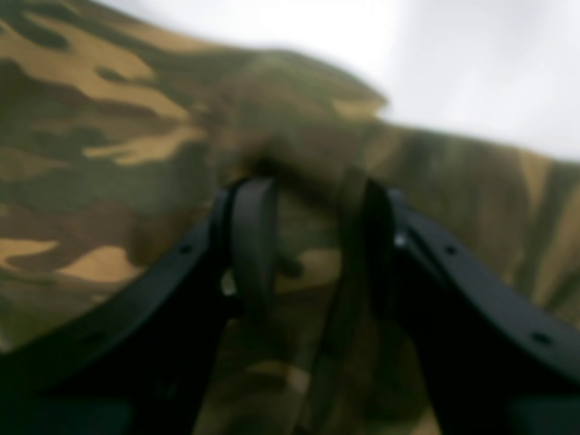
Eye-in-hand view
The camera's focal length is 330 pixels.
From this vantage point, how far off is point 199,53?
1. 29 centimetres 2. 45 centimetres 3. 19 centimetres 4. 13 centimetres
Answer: 4. 13 centimetres
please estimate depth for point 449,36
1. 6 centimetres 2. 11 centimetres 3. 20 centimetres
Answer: 2. 11 centimetres
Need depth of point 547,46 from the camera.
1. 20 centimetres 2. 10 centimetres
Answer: 2. 10 centimetres
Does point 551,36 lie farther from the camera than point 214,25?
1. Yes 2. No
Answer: 2. No
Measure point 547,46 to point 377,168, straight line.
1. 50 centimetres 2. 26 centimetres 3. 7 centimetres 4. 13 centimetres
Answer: 3. 7 centimetres
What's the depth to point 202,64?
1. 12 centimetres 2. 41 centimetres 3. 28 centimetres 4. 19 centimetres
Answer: 1. 12 centimetres
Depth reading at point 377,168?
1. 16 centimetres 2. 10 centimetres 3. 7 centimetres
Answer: 2. 10 centimetres
